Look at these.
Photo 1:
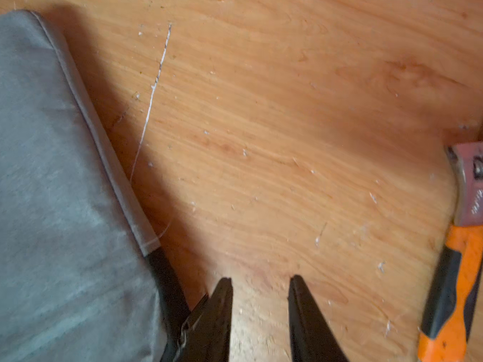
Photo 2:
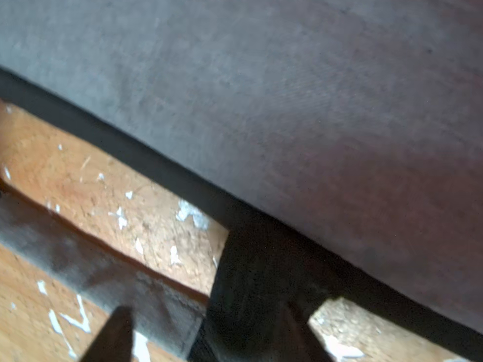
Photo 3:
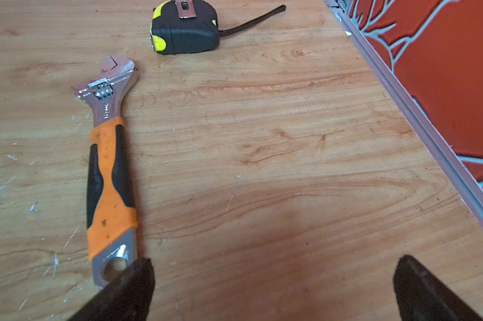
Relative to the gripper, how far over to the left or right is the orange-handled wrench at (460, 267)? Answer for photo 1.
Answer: 5.6 in right
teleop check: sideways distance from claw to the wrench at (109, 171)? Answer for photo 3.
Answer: 4.9 in left
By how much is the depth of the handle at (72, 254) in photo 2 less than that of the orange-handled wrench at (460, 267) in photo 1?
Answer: 1.2 in
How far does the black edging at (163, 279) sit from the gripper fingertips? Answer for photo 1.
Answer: about 4.9 in
